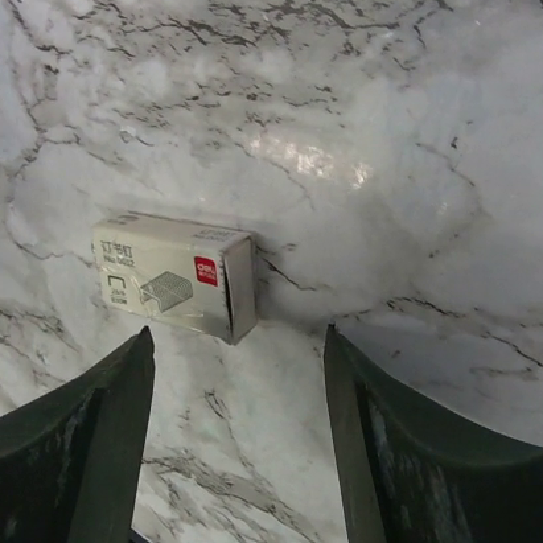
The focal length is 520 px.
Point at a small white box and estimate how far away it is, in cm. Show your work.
Pixel: (175, 272)
Endpoints: (167, 321), (184, 222)
Size in the image = sqrt((184 - 167)**2 + (321 - 222)**2) = 100 px
Actual size ~ 3.2 cm
Distance from the camera = focal length * actual size / size in the image = 520 * 3.2 / 100 = 16.6 cm
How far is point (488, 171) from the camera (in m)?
0.11
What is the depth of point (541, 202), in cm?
11.1
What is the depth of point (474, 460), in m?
0.06
